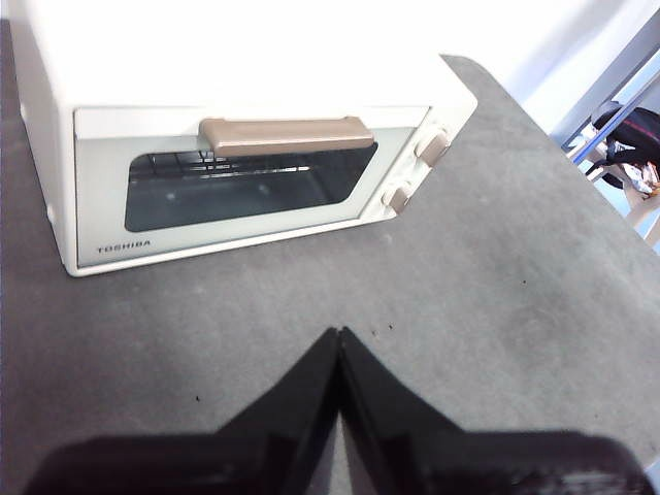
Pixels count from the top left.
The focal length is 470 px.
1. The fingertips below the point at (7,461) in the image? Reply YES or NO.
NO
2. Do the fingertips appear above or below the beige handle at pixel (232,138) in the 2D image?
below
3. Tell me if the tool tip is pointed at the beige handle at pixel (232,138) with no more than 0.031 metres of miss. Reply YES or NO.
NO
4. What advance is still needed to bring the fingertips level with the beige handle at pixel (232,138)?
approx. 8 inches
